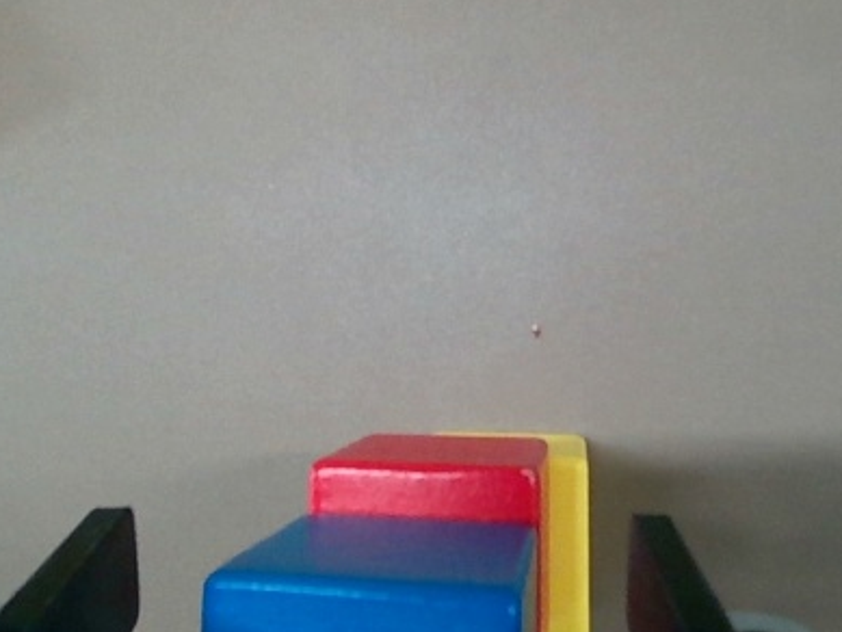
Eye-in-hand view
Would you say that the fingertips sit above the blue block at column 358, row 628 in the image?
Yep.
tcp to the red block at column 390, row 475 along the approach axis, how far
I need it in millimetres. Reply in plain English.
Moving straight along its axis, the tool tip reaches the level of the red block at column 390, row 475 after 14 millimetres.
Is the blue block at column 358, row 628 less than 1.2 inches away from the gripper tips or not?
Nope.
